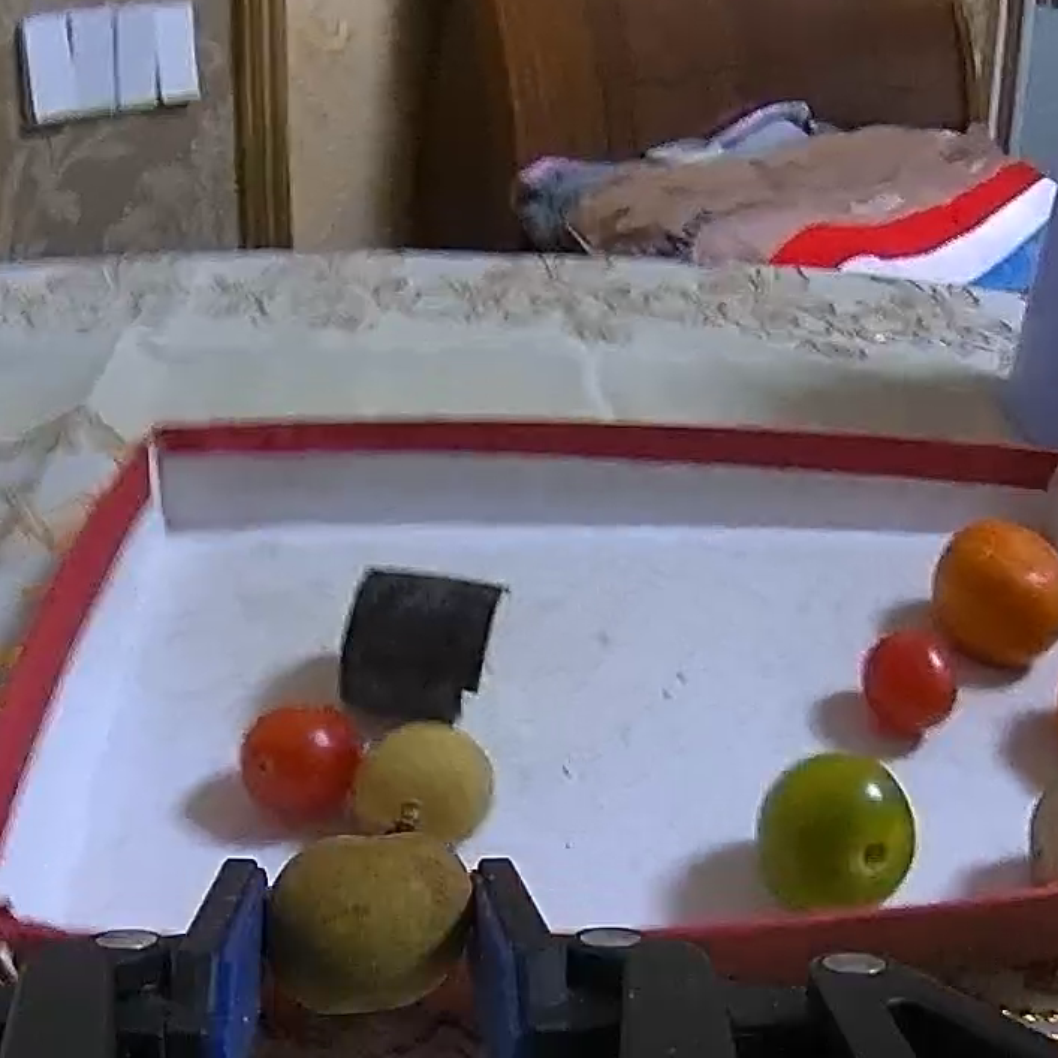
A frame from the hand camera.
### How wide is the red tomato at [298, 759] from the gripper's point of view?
2.5 cm

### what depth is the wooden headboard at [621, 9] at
122.9 cm

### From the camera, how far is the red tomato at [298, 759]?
23.0 cm

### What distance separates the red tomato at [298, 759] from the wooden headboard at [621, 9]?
131.4 cm

